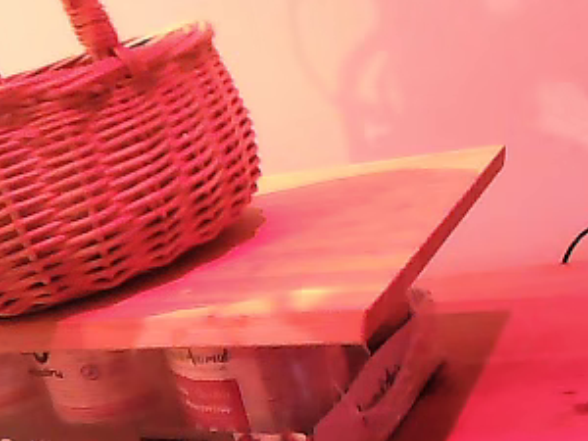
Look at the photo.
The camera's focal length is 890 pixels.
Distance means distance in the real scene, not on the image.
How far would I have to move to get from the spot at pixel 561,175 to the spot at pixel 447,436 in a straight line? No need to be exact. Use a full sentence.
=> As the crow flies, the spot at pixel 561,175 to the spot at pixel 447,436 is 300 mm.
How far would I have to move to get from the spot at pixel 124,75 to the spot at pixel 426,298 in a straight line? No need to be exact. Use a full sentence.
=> As the crow flies, the spot at pixel 124,75 to the spot at pixel 426,298 is 255 mm.
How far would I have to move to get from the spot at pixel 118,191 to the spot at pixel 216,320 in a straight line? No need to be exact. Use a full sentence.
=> As the crow flies, the spot at pixel 118,191 to the spot at pixel 216,320 is 88 mm.
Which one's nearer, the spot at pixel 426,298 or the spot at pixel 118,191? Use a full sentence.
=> From the camera's viewpoint, the closer of the spot at pixel 426,298 and the spot at pixel 118,191 is the spot at pixel 118,191.
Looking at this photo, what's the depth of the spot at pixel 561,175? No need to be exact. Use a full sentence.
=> The spot at pixel 561,175 is at a depth of 738 mm.
